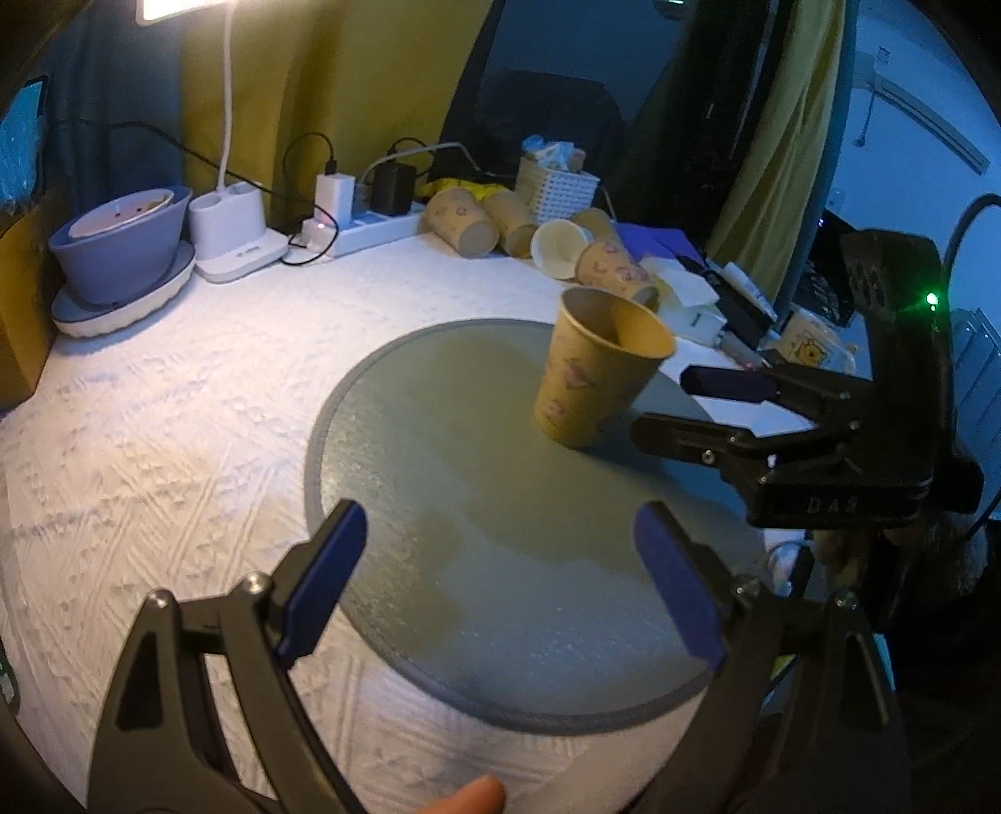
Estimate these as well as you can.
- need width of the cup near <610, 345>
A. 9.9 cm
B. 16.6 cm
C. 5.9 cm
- C.
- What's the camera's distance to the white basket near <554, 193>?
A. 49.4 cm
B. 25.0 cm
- A.
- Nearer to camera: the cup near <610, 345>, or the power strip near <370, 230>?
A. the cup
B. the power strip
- A.
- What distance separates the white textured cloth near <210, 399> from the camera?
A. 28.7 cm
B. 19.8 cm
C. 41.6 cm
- B.
